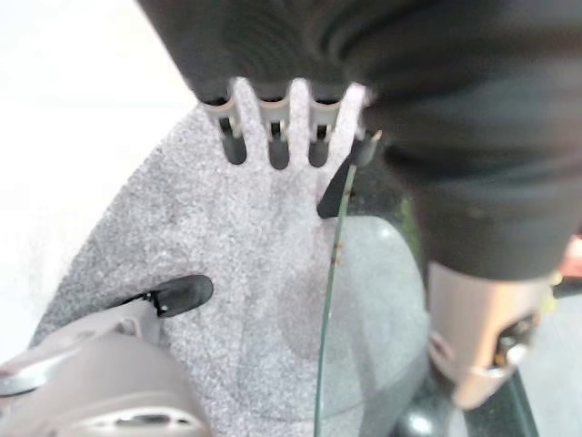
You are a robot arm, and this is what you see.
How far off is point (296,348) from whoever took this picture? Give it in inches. I'd estimate 25.8 in.
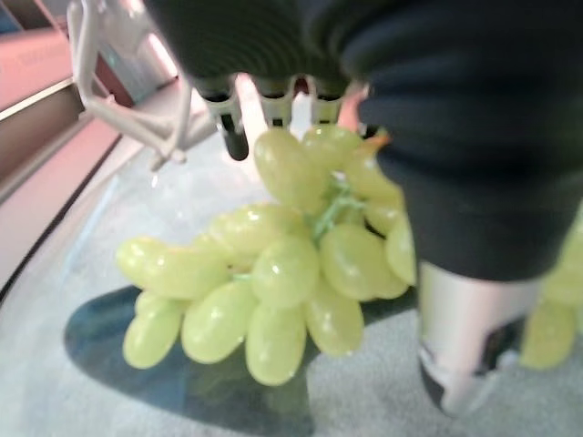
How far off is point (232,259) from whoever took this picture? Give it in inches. I'd estimate 5.1 in.
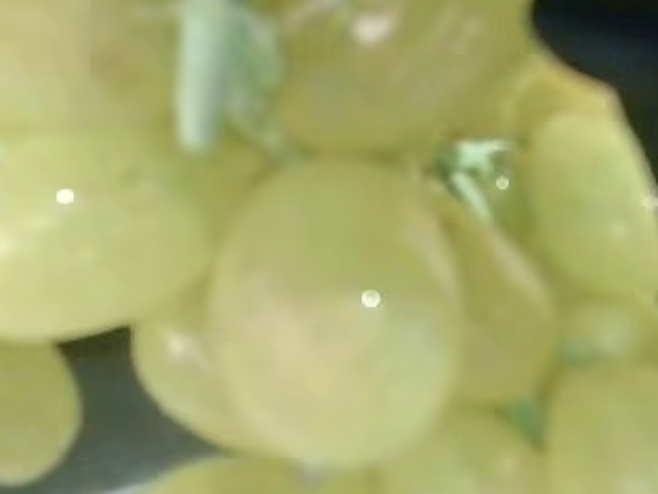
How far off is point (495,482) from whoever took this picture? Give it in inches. I'd estimate 3.2 in.
